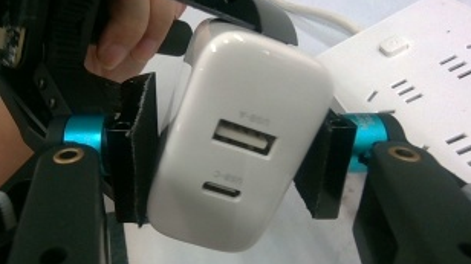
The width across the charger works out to 1.3 inches.
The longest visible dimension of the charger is 2.4 inches.
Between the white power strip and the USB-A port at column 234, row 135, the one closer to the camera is the USB-A port.
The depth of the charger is 3.1 inches.
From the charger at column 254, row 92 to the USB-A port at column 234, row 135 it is 0.5 inches.
